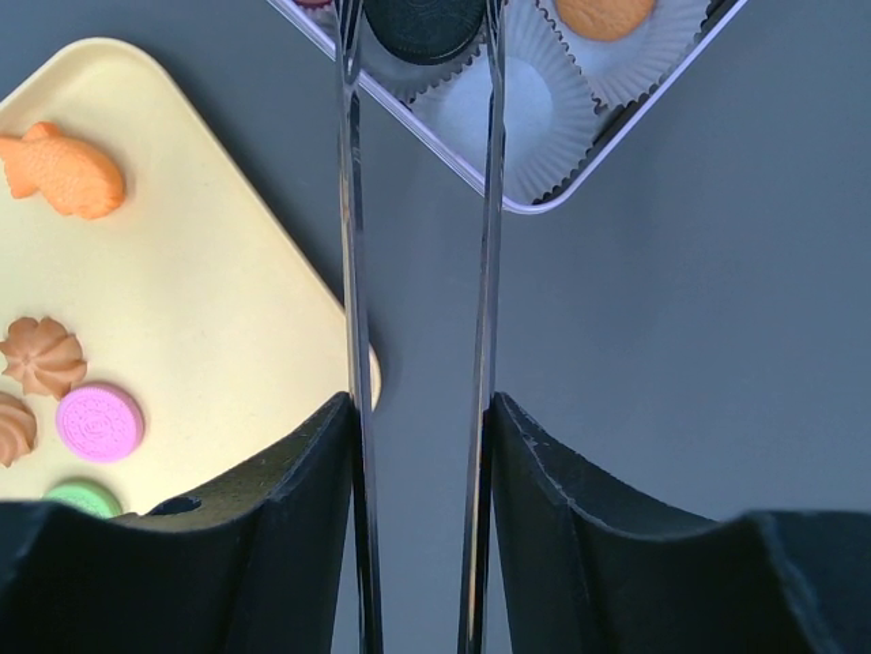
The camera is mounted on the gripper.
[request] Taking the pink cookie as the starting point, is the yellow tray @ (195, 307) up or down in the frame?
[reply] up
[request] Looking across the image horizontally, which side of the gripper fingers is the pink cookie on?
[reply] left
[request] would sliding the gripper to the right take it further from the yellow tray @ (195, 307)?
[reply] yep
